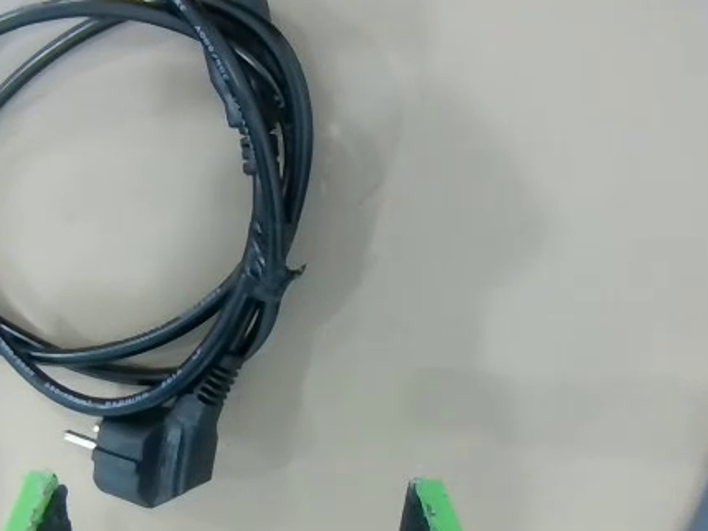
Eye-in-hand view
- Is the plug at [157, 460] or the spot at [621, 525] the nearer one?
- The plug at [157, 460].
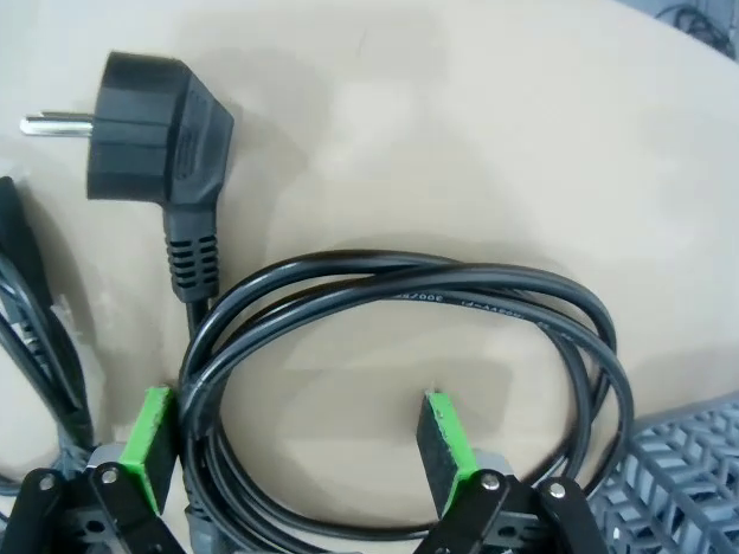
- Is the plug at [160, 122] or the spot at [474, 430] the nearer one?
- The plug at [160, 122].
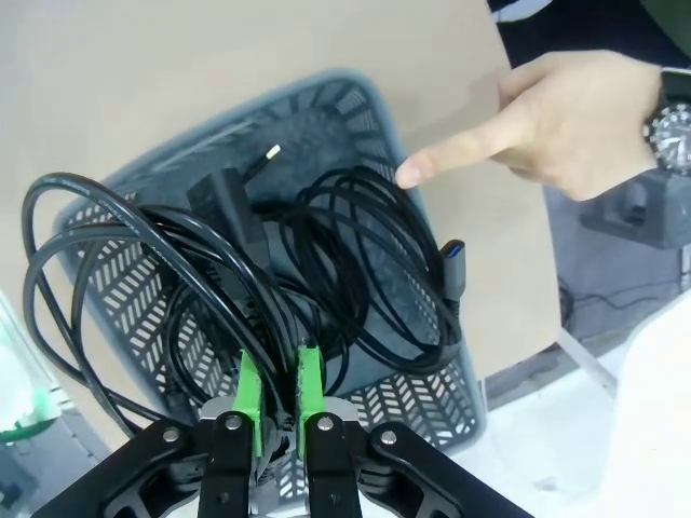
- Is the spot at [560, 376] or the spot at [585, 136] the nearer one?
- The spot at [585, 136].
